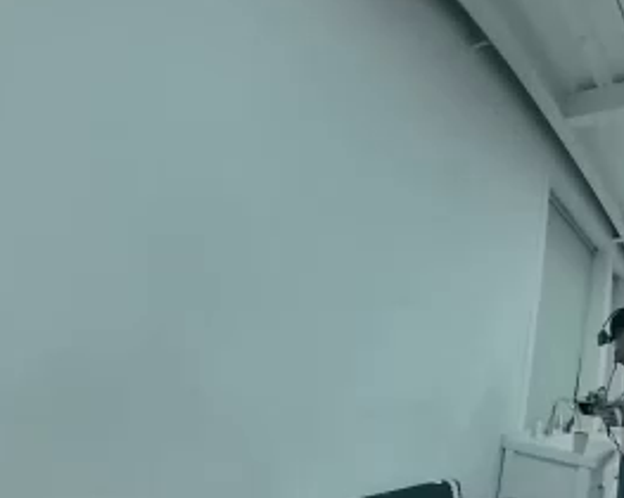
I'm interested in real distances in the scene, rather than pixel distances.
<question>Quick check: how far is point (594, 290) from point (513, 416)? Don't use digits.</question>
<answer>one hundred ninety-seven centimetres</answer>
<question>Quick check: how far is point (262, 238) from point (395, 250)? Don't use digits.</question>
<answer>forty-five centimetres</answer>
<question>Quick check: how far is point (603, 171) from point (392, 202)? Don't use digits.</question>
<answer>two hundred five centimetres</answer>
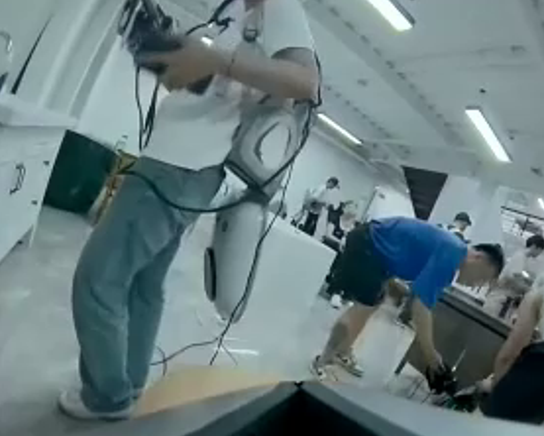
<question>Quick check: how far is point (476, 338) from point (537, 146)? Don't use digits.</question>
<answer>two hundred sixty-six centimetres</answer>
<question>Quick check: how far is point (342, 24) from point (539, 89)? Don't use digits.</question>
<answer>one hundred ninety-four centimetres</answer>
<question>Quick check: how far is point (405, 81) from point (486, 118)? Don't use digits.</question>
<answer>one hundred five centimetres</answer>
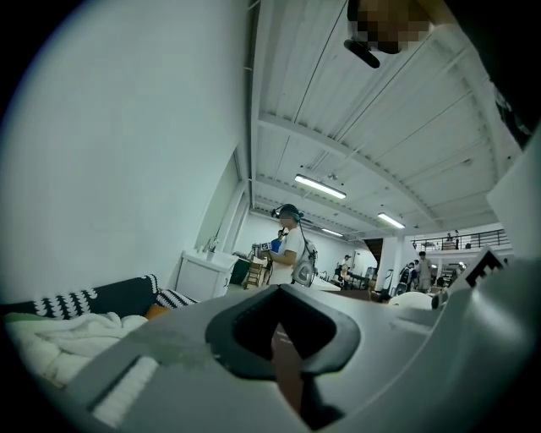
<question>Quick check: how far is point (245, 169) from point (314, 108)? Don't use digits.</question>
<answer>one hundred seventy-seven centimetres</answer>
<question>Quick check: how far is point (173, 184) from point (174, 260)? Don't use digits.</question>
<answer>sixty-seven centimetres</answer>
<question>Quick check: how far is point (266, 169) from point (359, 137)? Don't use digits.</question>
<answer>one hundred ninety-nine centimetres</answer>
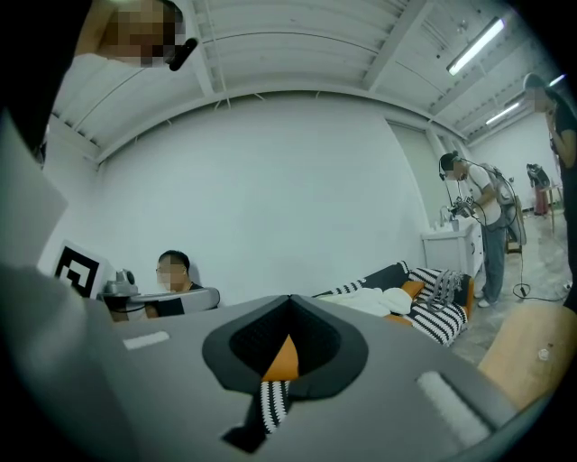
<question>Quick check: how far is point (361, 174) from point (330, 155)? Don't use digits.</question>
<answer>thirty-three centimetres</answer>
<question>Quick check: how far is point (243, 156) from point (284, 228)? Don't use digits.</question>
<answer>seventy centimetres</answer>
<question>Quick check: how far is point (395, 235) from point (346, 226)? Don't use digits.</question>
<answer>fifty-three centimetres</answer>
